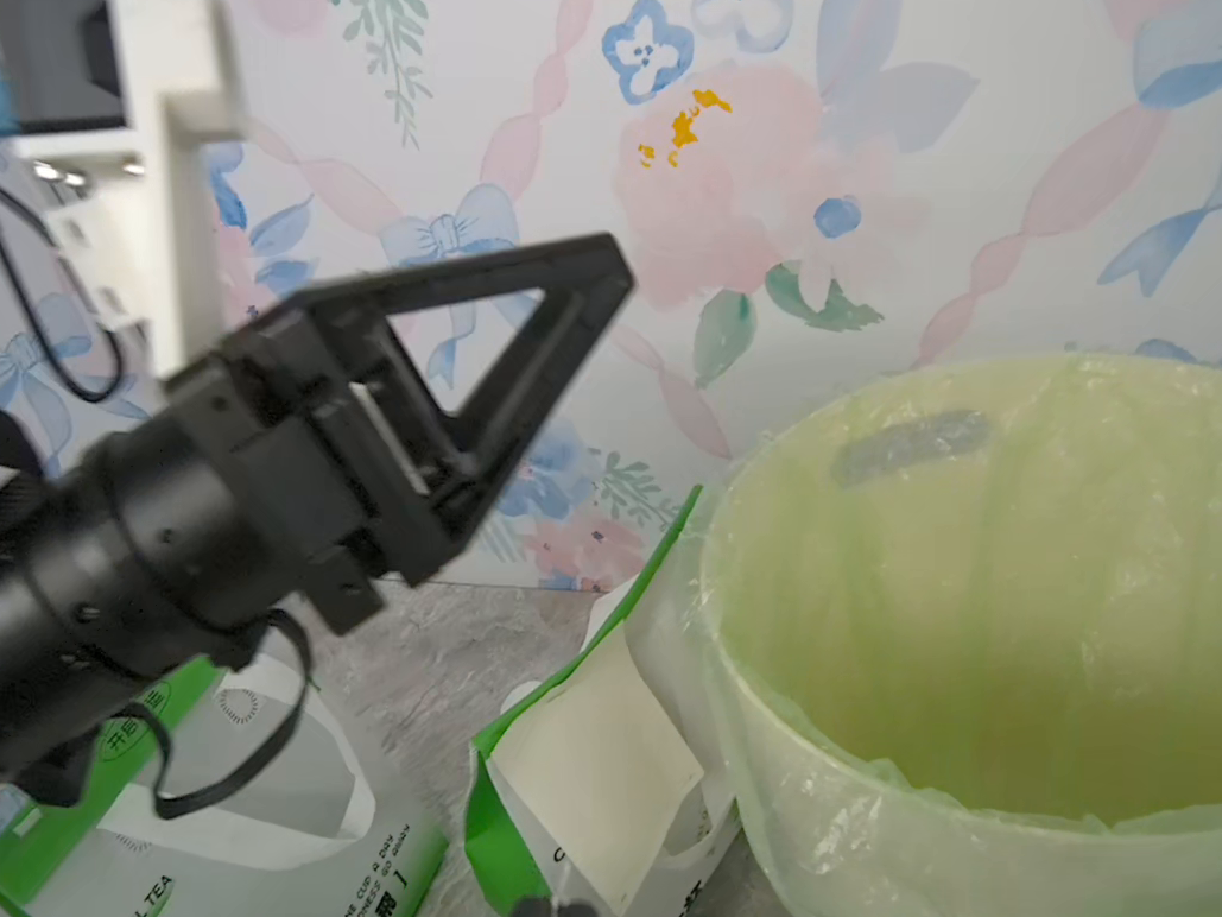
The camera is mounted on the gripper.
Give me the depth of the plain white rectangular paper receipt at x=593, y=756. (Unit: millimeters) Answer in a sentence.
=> I'd say 407 mm.
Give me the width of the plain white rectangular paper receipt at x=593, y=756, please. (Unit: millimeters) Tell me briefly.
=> Best guess: 90 mm.
